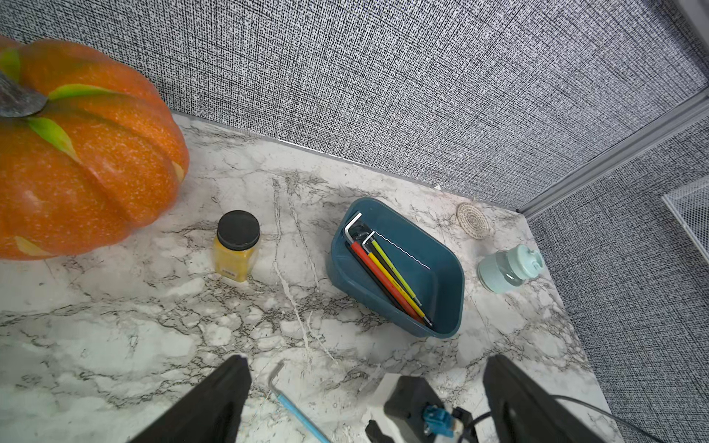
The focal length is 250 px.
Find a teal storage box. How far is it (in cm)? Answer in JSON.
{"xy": [432, 272], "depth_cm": 50.0}
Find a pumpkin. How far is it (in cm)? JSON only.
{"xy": [94, 159], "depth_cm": 22.3}
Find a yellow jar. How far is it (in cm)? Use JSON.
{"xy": [237, 237], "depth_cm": 26.8}
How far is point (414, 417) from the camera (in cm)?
21.5
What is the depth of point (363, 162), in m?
0.587
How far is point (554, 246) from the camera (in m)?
0.744
